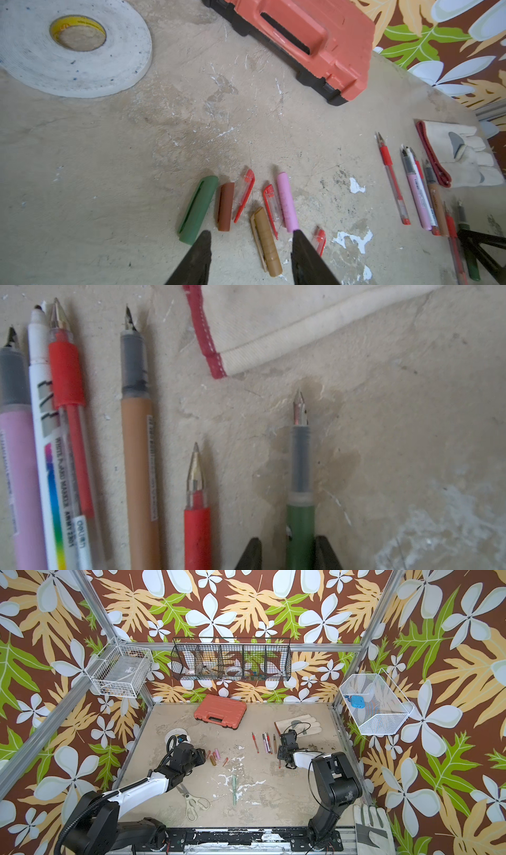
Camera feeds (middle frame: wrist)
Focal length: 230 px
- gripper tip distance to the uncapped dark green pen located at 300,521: 1.5 centimetres
